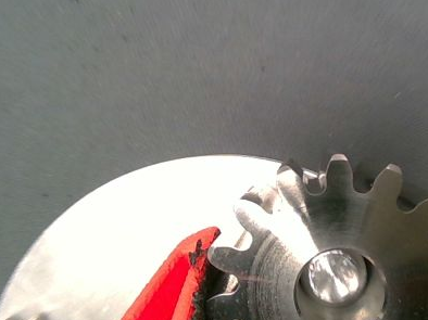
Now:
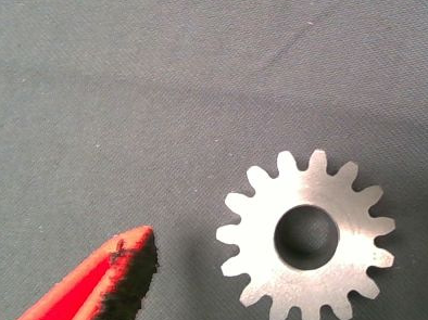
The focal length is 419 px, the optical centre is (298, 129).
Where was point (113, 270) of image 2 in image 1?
on the gripper
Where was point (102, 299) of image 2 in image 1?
on the gripper
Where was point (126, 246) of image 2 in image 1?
on the gripper
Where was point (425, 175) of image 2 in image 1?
out of view
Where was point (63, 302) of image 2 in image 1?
on the gripper
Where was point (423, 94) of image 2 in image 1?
out of view
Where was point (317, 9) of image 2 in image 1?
out of view
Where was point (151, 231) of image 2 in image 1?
on the gripper
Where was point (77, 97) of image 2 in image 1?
out of view
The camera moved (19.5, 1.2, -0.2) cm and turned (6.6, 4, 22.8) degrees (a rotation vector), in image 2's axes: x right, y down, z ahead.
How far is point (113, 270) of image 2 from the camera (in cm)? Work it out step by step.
Same point in image 1: it moves with the camera, so can't triangulate
Estimated depth ~ 7.8 cm
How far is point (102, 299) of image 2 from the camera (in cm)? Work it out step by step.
Same point in image 1: it moves with the camera, so can't triangulate
Estimated depth ~ 7.1 cm
